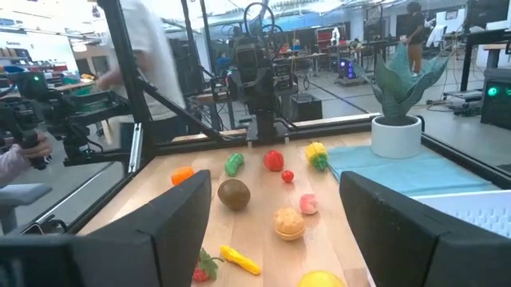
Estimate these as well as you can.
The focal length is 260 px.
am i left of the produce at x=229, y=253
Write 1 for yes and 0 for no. 0
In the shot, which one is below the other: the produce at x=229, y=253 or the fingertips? The produce at x=229, y=253 appears below the fingertips in the shot.
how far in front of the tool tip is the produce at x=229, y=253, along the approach 17.3 centimetres more.
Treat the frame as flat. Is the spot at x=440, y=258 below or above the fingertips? The spot at x=440, y=258 appears below the fingertips in the frame.
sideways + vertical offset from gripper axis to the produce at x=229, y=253 You'd move 4.4 centimetres left and 20.5 centimetres down.
